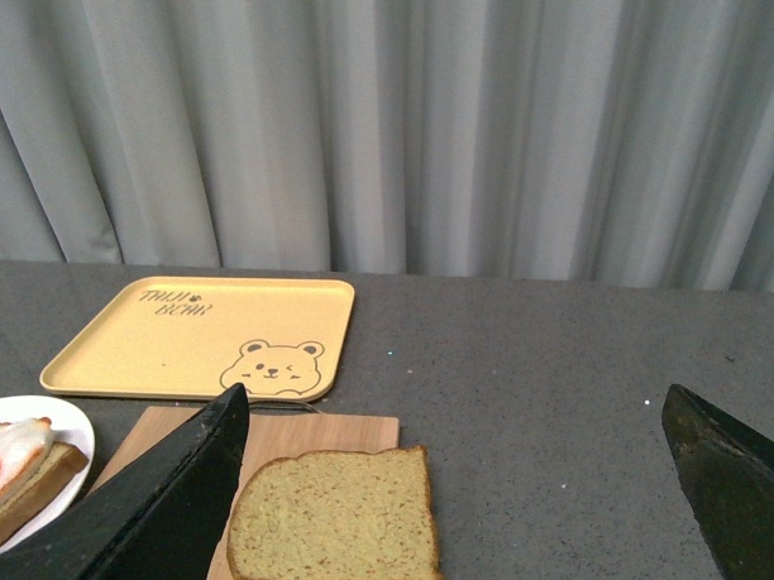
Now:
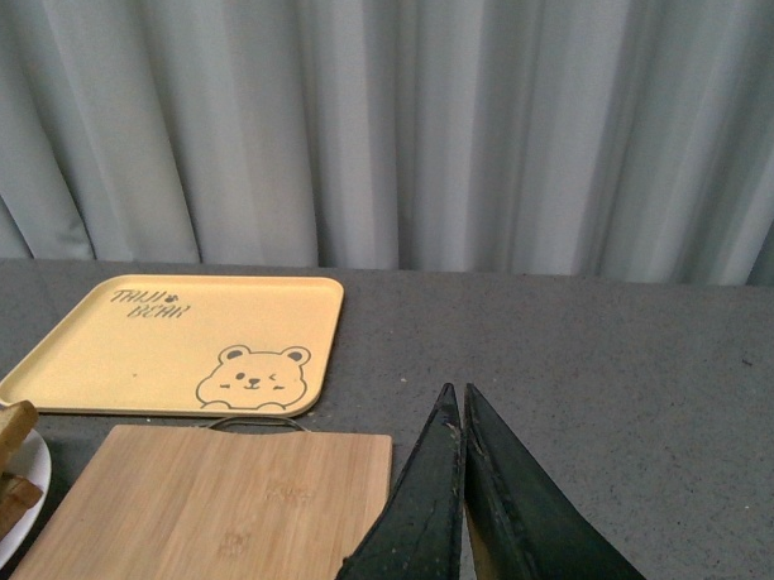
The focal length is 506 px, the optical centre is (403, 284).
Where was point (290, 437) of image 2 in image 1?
[306, 418]
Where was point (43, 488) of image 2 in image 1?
[89, 456]
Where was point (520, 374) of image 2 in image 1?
[517, 367]
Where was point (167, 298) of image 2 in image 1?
[191, 298]
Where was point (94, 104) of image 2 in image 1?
[130, 119]
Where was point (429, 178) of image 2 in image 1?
[435, 189]
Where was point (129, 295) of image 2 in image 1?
[156, 295]
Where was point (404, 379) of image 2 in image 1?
[410, 371]
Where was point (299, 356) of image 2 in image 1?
[313, 350]
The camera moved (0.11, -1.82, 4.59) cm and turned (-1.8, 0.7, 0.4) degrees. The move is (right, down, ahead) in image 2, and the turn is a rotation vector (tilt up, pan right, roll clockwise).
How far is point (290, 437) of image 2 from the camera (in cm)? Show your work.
In image 1: (306, 418)
Lens distortion: small
Without the rotation = (306, 418) rotated by (1.8, -0.7, -0.4) degrees = (301, 402)
Parallax in y = 402 - 437 = -35 px
Pixels from centre = 402 - 284 = 118 px
Depth = (focal length * move down - pixels from centre * move ahead) / parallax = (506 * (-1.82) - 118 * 4.59) / (-35) = (-920.92 - 541.62) / (-35) = -1462.54 / (-35) = 41.8 cm
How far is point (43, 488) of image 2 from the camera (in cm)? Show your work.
In image 1: (89, 456)
Lens distortion: small
Without the rotation = (89, 456) rotated by (1.8, -0.7, -0.4) degrees = (85, 442)
Parallax in y = 442 - 488 = -46 px
Pixels from centre = 442 - 284 = 158 px
Depth = (focal length * move down - pixels from centre * move ahead) / parallax = (506 * (-1.82) - 158 * 4.59) / (-46) = (-920.92 - 725.22) / (-46) = -1646.14 / (-46) = 35.8 cm
